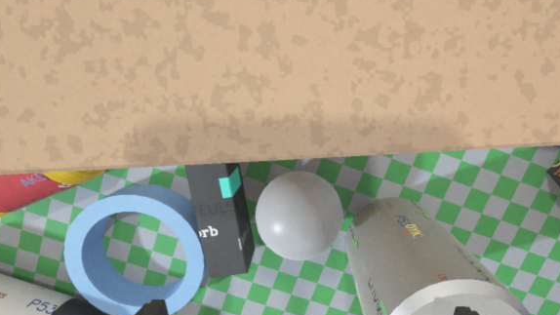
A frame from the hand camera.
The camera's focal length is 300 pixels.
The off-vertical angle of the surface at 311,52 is 90 deg.
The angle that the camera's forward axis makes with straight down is 14 deg.
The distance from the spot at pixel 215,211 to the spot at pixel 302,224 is 0.06 m.
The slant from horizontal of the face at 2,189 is 26 deg.
